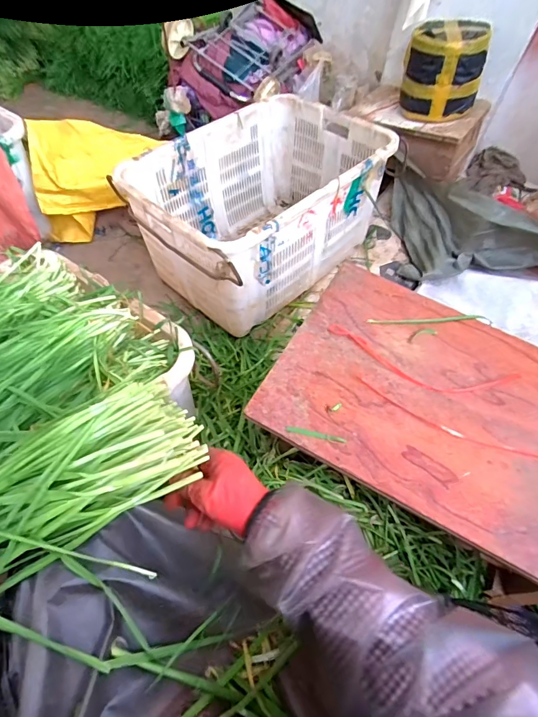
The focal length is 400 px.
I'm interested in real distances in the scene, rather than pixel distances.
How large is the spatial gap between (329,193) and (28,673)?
1.01m

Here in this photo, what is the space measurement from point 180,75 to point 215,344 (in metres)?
1.16

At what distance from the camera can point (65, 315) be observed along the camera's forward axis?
64.2cm

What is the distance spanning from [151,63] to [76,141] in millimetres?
711

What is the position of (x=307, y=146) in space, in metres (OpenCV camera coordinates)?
(0.135, -0.733, 1.403)

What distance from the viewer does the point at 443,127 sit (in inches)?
54.74

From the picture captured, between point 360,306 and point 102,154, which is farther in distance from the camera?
point 102,154

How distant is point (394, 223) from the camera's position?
58.02 inches

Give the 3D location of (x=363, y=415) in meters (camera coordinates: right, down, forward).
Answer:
(0.144, 0.087, 0.620)

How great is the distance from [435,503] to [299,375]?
26.6cm

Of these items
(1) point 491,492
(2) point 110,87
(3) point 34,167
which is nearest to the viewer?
(1) point 491,492

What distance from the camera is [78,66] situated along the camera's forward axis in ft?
6.10

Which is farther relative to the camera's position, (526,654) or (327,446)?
(327,446)

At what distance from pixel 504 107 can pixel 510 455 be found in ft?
5.66

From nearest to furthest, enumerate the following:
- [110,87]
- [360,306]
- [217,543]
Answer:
1. [217,543]
2. [360,306]
3. [110,87]

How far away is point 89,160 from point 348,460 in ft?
4.33

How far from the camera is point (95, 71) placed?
1.83m

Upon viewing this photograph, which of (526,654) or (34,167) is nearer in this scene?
(526,654)

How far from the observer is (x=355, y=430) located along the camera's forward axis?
1.984ft

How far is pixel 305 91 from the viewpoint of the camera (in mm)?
1644

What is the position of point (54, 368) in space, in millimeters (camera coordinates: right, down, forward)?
(-320, 14, 603)

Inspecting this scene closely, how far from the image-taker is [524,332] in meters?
1.18

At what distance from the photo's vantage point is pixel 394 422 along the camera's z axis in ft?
2.04
